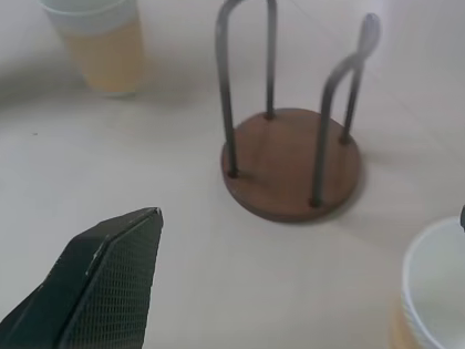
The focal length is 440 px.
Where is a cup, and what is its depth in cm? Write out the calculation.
Position in the image: (111, 50)
Endpoints: (60, 36), (140, 24)
Size in the image = √((140 - 60)² + (36 - 24)²) = 81 px
Real size ≈ 6.0 cm
Distance from the camera = focal length · real size / size in the image = 440 · 6.0 / 81 = 32.6 cm
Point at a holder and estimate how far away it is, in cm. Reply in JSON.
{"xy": [290, 161], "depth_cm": 32.5}
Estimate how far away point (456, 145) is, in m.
0.34
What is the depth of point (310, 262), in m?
0.28
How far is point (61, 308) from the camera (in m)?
0.06
